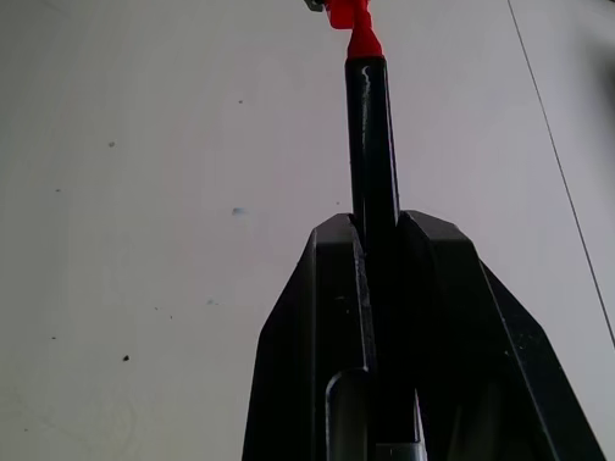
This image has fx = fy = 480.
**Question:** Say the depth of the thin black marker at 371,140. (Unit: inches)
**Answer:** 3.7 inches

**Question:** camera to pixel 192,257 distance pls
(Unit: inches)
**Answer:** 7.4 inches

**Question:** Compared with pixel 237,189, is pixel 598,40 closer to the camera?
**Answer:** no

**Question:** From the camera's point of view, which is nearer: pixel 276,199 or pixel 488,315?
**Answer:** pixel 488,315

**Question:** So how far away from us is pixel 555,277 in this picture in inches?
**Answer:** 10.3 inches

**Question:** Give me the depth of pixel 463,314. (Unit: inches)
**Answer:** 2.6 inches

